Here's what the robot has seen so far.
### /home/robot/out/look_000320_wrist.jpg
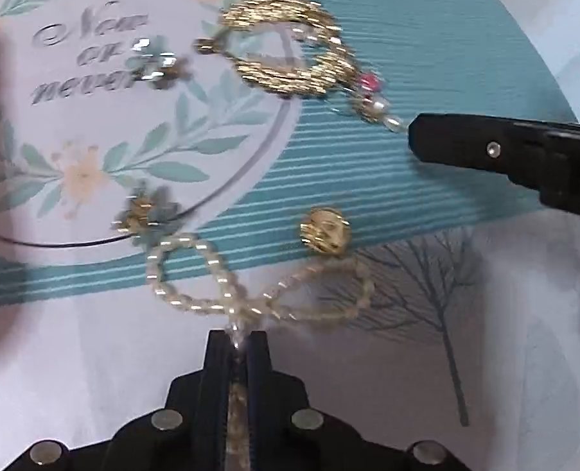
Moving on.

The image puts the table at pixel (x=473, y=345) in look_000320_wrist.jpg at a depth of 15 centimeters.
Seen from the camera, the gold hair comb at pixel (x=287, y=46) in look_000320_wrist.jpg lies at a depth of 18 centimeters.
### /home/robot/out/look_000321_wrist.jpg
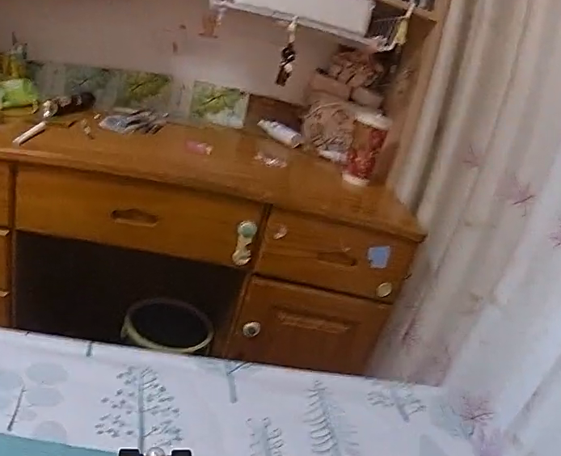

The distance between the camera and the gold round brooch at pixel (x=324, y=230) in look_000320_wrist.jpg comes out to 15 centimeters.
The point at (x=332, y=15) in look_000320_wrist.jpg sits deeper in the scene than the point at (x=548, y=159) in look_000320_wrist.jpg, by 10 centimeters.
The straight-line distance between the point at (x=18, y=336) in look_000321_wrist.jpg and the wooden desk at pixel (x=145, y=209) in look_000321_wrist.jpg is 47 centimeters.
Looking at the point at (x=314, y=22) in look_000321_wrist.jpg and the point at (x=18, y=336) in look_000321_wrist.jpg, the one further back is the point at (x=314, y=22) in look_000321_wrist.jpg.
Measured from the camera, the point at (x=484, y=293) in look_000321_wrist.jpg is 84 centimeters away.
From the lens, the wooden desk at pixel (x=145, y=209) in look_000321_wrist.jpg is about 94 centimeters away.
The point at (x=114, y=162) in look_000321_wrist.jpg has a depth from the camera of 90 centimeters.
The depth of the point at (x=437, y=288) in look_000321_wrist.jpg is 98 centimeters.
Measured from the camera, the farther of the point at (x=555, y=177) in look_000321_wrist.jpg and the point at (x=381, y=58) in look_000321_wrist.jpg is the point at (x=381, y=58) in look_000321_wrist.jpg.
